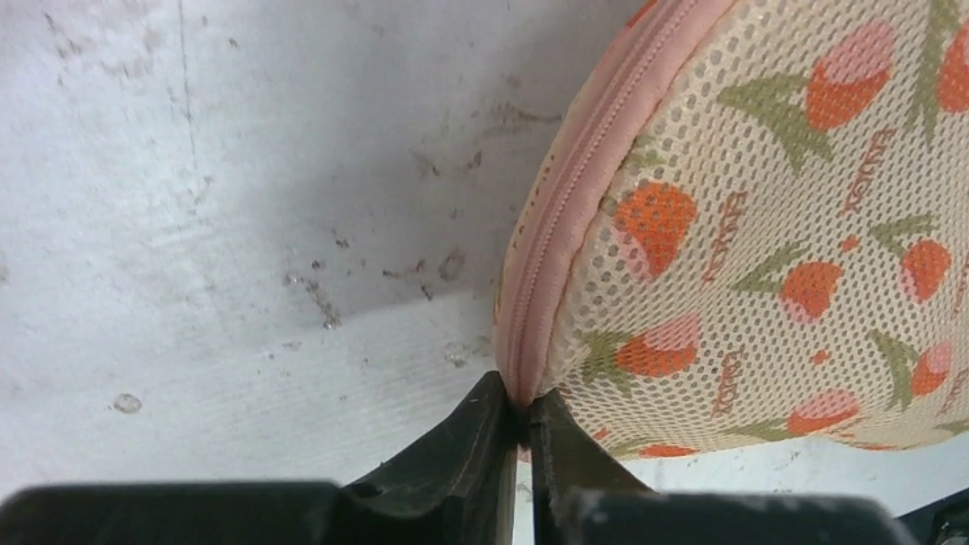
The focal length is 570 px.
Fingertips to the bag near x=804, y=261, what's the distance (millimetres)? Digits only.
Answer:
83
